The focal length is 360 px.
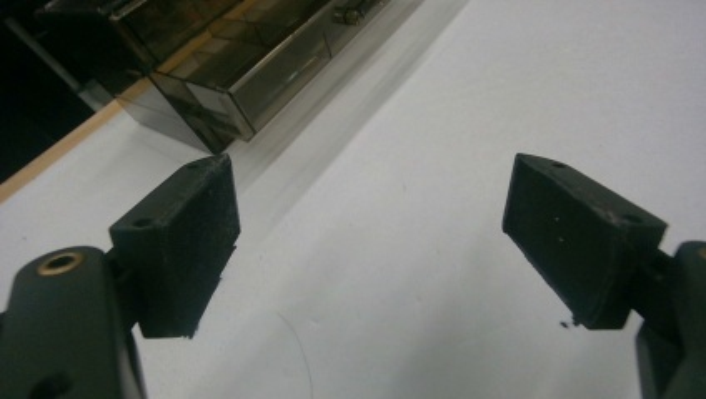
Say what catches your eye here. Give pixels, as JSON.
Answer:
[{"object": "box", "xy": [242, 64]}]

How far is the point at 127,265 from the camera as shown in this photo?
7.1 centimetres
